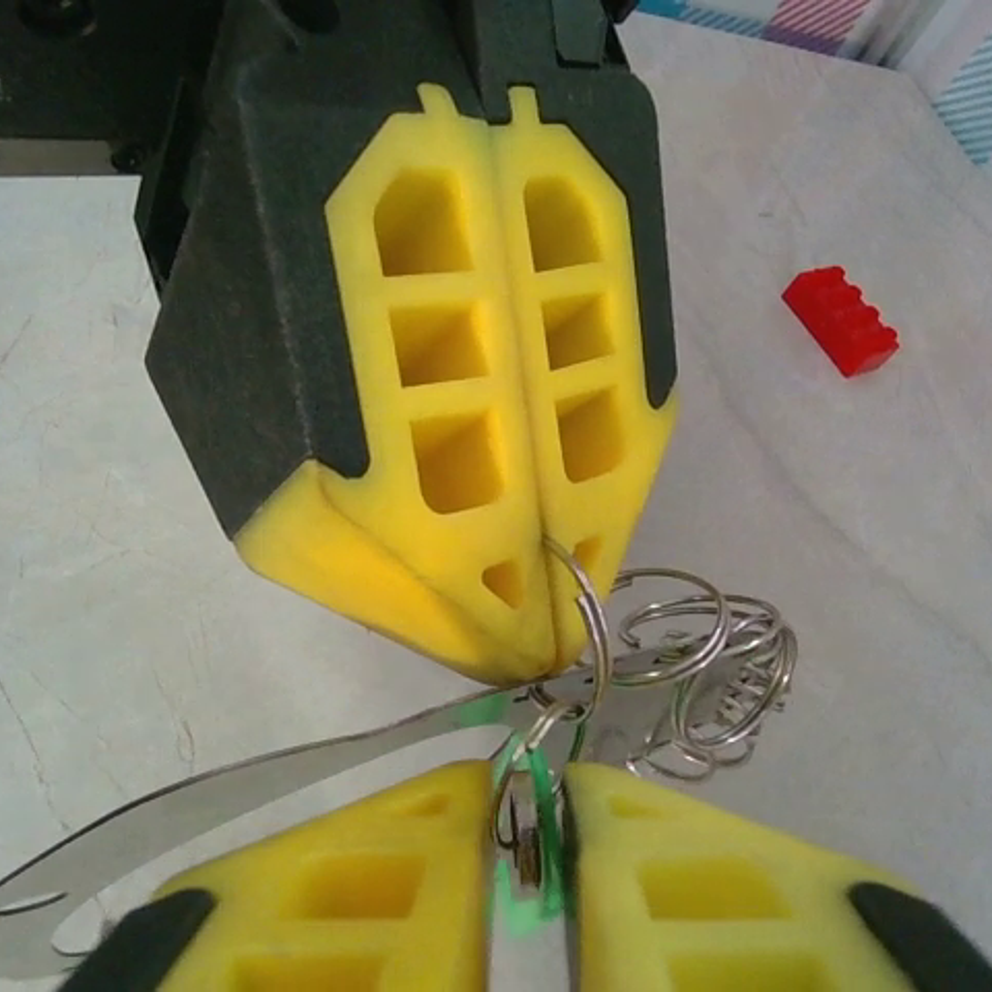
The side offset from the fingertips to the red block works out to 179 mm to the right.
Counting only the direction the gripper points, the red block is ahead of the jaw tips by 377 mm.
